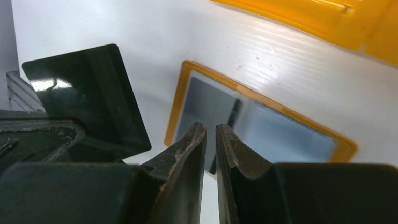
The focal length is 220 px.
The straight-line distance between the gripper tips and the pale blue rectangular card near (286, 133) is 67 mm.
